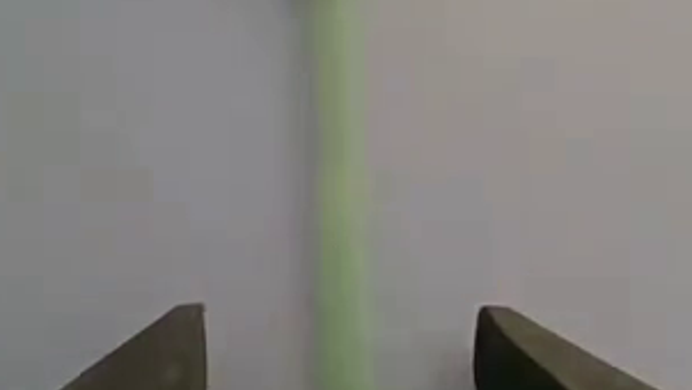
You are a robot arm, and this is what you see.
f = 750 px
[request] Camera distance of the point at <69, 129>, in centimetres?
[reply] 13.8 centimetres
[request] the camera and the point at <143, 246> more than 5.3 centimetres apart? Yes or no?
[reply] yes
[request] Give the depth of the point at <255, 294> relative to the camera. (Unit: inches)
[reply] 4.9 inches
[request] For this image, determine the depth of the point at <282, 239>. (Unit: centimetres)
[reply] 13.1 centimetres
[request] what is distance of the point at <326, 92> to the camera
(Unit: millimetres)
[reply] 148 millimetres
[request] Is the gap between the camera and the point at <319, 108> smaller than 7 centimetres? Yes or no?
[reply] no
